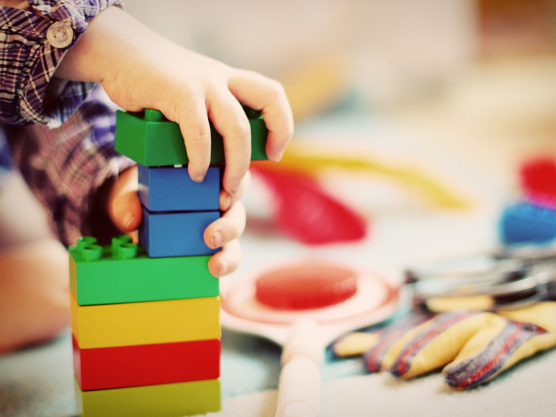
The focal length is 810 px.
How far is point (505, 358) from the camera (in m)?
0.373
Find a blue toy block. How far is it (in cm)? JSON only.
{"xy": [178, 189], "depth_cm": 34.3}
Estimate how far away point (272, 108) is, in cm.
35.5
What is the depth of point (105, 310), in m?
0.343
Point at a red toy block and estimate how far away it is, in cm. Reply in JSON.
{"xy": [146, 364], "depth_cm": 35.0}
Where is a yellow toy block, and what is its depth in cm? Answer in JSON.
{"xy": [146, 322], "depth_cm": 34.8}
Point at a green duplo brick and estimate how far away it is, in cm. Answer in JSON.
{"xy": [169, 139], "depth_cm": 33.3}
